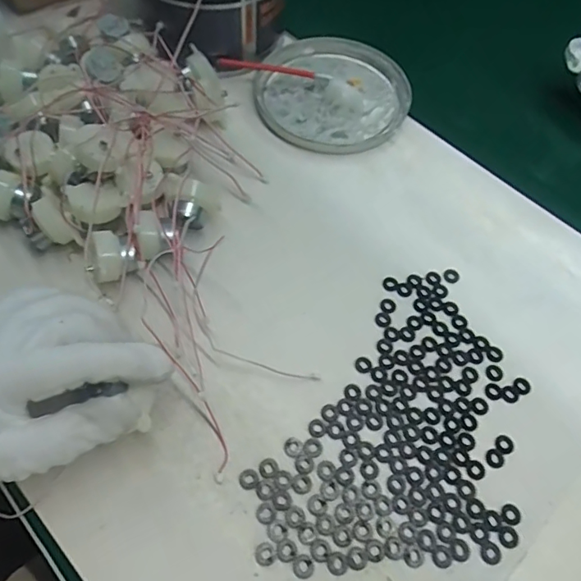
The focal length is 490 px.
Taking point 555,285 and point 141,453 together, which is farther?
point 555,285

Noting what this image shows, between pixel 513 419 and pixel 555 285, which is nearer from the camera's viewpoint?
pixel 513 419

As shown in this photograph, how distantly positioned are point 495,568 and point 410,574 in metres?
0.045

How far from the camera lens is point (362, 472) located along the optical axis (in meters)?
0.272

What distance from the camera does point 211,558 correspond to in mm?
249

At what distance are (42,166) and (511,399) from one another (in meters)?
0.341

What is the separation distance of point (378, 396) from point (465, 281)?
0.351 ft

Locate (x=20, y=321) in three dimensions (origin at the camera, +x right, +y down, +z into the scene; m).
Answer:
(-0.139, 0.016, 0.252)

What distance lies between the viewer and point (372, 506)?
10.34 inches

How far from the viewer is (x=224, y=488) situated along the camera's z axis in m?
0.263

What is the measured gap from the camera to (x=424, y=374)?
303 millimetres

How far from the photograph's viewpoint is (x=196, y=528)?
0.255m

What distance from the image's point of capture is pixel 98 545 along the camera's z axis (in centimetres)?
25.1

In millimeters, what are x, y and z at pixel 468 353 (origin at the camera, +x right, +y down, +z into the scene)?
(113, 40, 312)

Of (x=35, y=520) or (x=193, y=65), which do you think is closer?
(x=35, y=520)

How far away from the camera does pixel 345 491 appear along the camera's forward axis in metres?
0.266

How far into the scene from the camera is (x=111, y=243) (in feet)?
1.006

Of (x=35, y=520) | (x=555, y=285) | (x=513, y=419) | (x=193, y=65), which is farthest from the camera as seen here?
(x=193, y=65)

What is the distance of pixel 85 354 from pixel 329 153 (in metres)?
0.239

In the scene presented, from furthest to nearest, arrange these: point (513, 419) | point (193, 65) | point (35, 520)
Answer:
1. point (193, 65)
2. point (513, 419)
3. point (35, 520)

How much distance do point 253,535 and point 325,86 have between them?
34.9cm

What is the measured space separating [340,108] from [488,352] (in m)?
0.236

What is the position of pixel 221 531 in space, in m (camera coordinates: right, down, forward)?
(-0.036, 0.125, 0.254)
